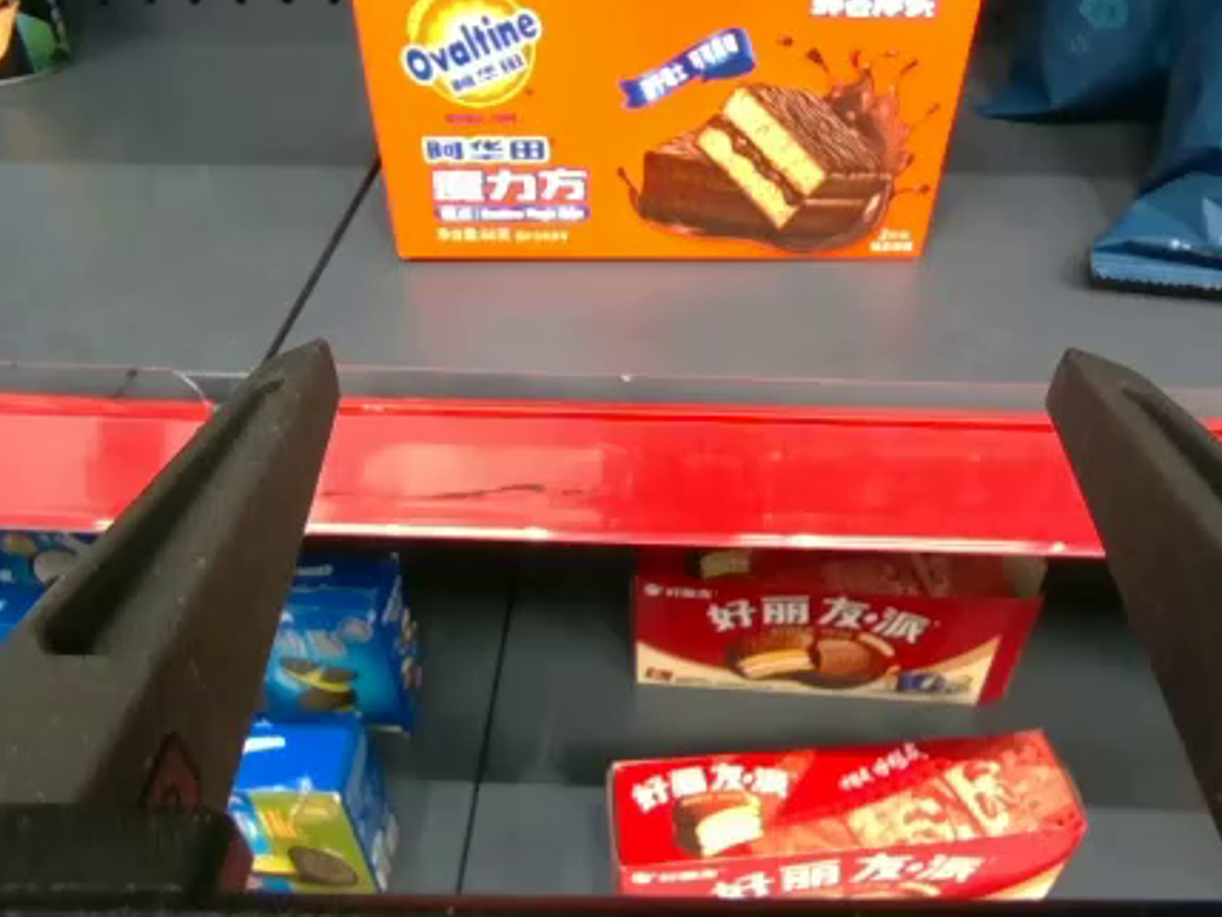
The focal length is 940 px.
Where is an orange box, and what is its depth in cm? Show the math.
Position in the image: (667, 78)
Opposite edges: (366, 75), (961, 75)
Size in pixels = 961 - 366 = 595 px
Real size ≈ 17.9 cm
Depth = focal length * real size / size in pixels = 940 * 17.9 / 595 = 28.3 cm
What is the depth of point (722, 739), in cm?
61.0
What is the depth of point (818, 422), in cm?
26.4
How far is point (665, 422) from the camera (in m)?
0.265
